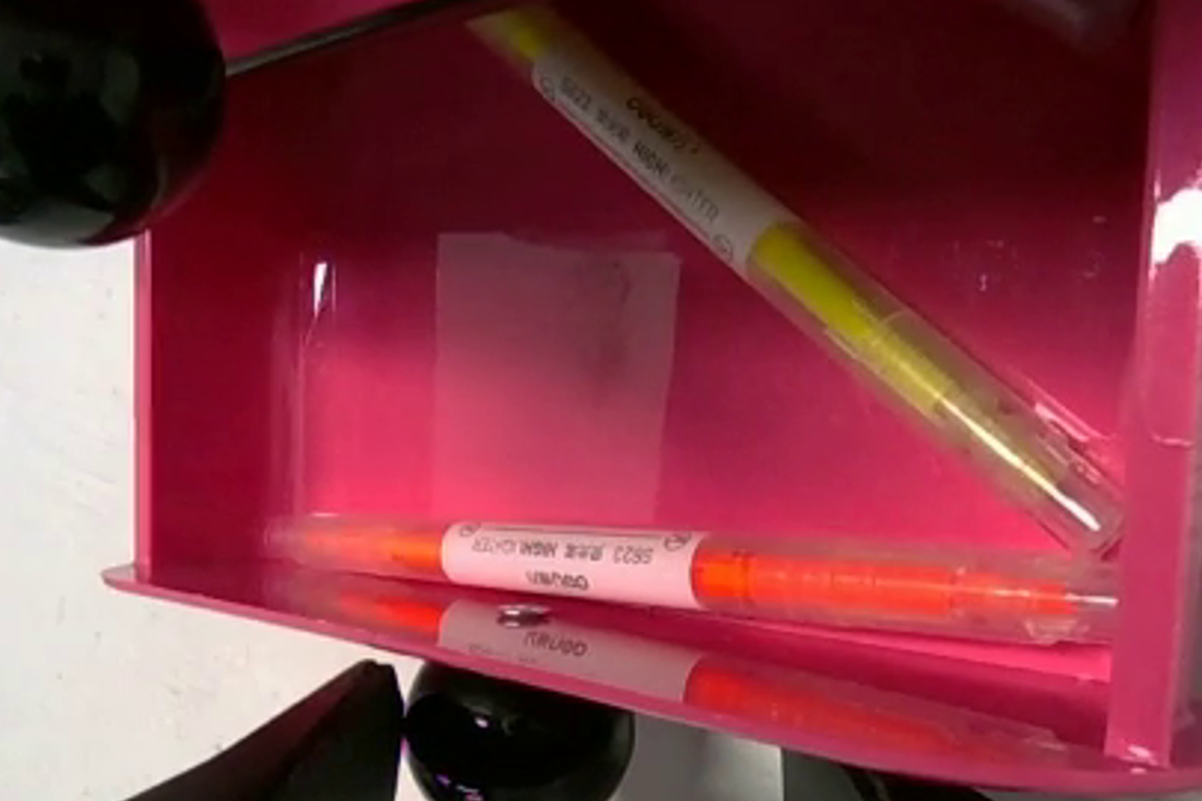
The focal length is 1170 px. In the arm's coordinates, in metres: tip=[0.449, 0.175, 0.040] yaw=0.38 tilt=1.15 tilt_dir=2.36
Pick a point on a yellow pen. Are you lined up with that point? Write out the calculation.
Yellow pen: pixel (847, 327)
Spot straight below the gripper: (589, 695)
Gap right in the picture ≈ 0.035 m
Gap up in the picture ≈ 0.043 m
Picture right, in the arm's axes = (cos(yaw), sin(yaw)) = (cos(0.38), sin(0.38)) = (0.929, 0.371)
Picture up, in the arm's axes = (-sin(yaw), cos(yaw)) = (-0.371, 0.929)
Move = gap right * picture right + gap up * picture up = 0.035 * (0.929, 0.371) + 0.043 * (-0.371, 0.929) = (0.017, 0.053) m
Target = tip + move = (0.449, 0.175) + (0.017, 0.053) = (0.466, 0.228) m
Distance to move = sqrt(0.017^2 + 0.053^2) = 0.056 m
Lined up (within 0.02 m)? 0.056 >= 0.02, so no
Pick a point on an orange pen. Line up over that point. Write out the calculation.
Orange pen: pixel (695, 574)
Spot straight below the gripper: (589, 695)
Gap right in the picture ≈ 0.014 m
Gap up in the picture ≈ 0.015 m
Picture right, in the arm's axes = (cos(yaw), sin(yaw)) = (cos(0.38), sin(0.38)) = (0.929, 0.371)
Picture up, in the arm's axes = (-sin(yaw), cos(yaw)) = (-0.371, 0.929)
Move = gap right * picture right + gap up * picture up = 0.014 * (0.929, 0.371) + 0.015 * (-0.371, 0.929) = (0.007, 0.019) m
Target = tip + move = (0.449, 0.175) + (0.007, 0.019) = (0.456, 0.194) m
Distance to move = sqrt(0.007^2 + 0.019^2) = 0.02025 m
Lined up before the move (within 0.02 m)? 0.02025 >= 0.02, so no
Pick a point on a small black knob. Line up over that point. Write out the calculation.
Small black knob: pixel (514, 752)
Spot straight below the gripper: (589, 695)
Gap right in the picture ≈ -0.004 m
Gap up in the picture ≈ -0.007 m
Picture right, in the arm's axes = (cos(yaw), sin(yaw)) = (cos(0.38), sin(0.38)) = (0.929, 0.371)
Picture up, in the arm's axes = (-sin(yaw), cos(yaw)) = (-0.371, 0.929)
Move = gap right * picture right + gap up * picture up = -0.004 * (0.929, 0.371) + (-0.007) * (-0.371, 0.929) = (-0.001, -0.008) m
Target = tip + move = (0.449, 0.175) + (-0.001, -0.008) = (0.448, 0.167) m
Distance to move = sqrt((-0.001)^2 + (-0.008)^2) = 0.008 m
Lined up before the move (within 0.02 m)? 0.008 < 0.02, so yes
